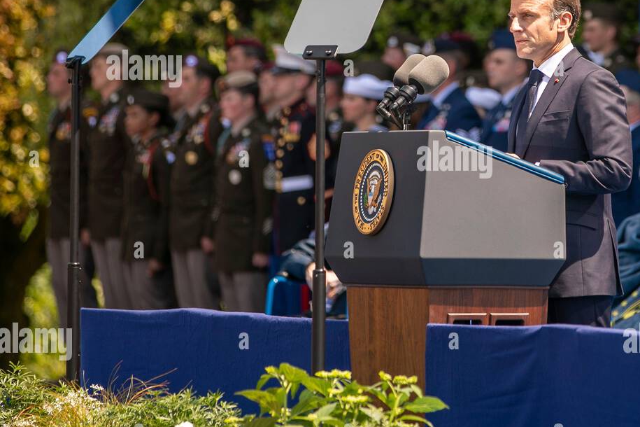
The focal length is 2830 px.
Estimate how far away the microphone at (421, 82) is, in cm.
872.7
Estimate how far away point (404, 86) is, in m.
8.79
